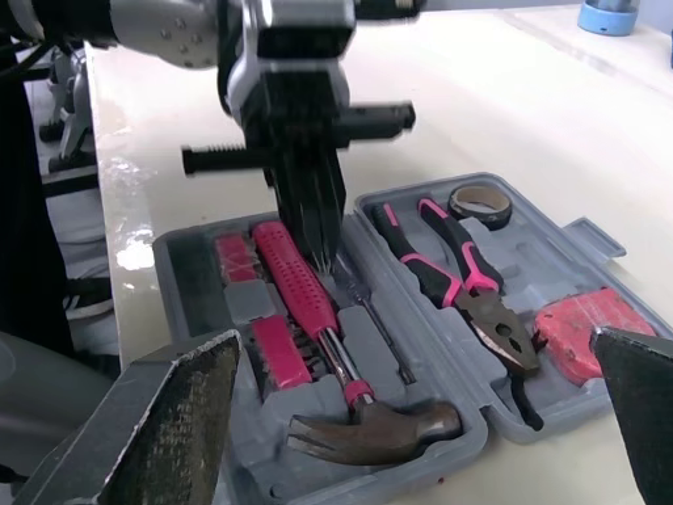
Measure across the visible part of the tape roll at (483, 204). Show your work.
True size ≈ 4.3 cm
Edge pixels: (452, 193), (511, 215)
Apparent size = √((511 − 452)² + (215 − 193)²) = 63 px
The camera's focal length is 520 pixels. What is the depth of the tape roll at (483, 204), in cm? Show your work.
Distance from the camera = focal length × true size ÷ apparent size = 520 × 4.3 ÷ 63 = 35.5 cm
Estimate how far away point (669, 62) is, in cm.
64.4
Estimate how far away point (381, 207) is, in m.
0.339
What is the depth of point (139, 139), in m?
0.438
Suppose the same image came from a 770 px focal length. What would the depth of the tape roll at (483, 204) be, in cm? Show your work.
Distance from the camera = focal length × true size ÷ apparent size = 770 × 4.3 ÷ 63 = 52.6 cm
